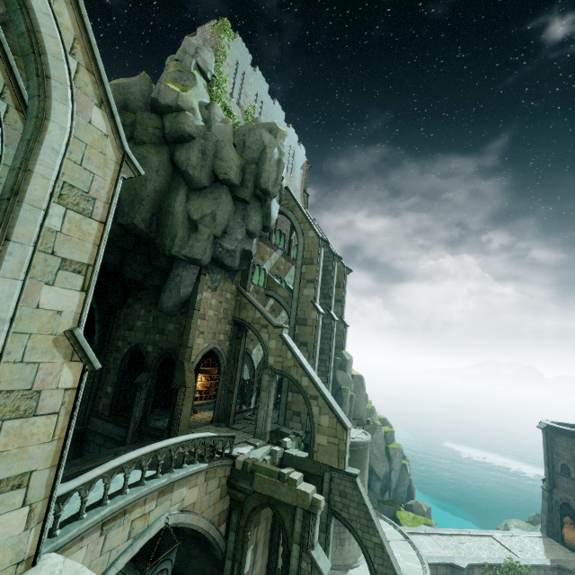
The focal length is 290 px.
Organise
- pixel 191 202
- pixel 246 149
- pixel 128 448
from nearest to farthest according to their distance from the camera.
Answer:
pixel 128 448
pixel 191 202
pixel 246 149

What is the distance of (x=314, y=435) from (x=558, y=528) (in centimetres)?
2764

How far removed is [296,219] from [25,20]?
21.1 m

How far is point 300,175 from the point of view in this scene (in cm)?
3672

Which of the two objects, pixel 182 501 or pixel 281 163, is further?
pixel 281 163

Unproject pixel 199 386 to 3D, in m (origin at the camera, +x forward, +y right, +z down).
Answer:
(23.14, -7.12, 7.99)

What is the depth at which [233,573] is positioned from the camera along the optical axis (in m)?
13.8

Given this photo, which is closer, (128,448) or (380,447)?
(128,448)

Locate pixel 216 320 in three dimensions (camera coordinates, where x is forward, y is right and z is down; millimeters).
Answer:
(20641, -5063, 2354)

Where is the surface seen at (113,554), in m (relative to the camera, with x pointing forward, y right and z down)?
(9.57, -5.79, 8.90)

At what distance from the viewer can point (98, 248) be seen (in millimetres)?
8453

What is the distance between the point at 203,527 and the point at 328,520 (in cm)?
705

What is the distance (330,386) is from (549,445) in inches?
882

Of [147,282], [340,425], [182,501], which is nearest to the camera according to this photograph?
[182,501]

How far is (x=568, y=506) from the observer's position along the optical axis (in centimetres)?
2577

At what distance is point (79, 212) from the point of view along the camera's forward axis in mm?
8016

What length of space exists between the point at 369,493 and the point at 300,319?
1953 cm

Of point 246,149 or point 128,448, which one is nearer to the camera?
point 128,448

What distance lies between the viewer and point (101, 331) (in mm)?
21531

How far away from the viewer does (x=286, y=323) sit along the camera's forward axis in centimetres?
3052

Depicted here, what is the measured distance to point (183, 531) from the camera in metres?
15.8

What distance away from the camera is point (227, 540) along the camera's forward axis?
14227mm

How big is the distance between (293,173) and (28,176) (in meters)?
30.7
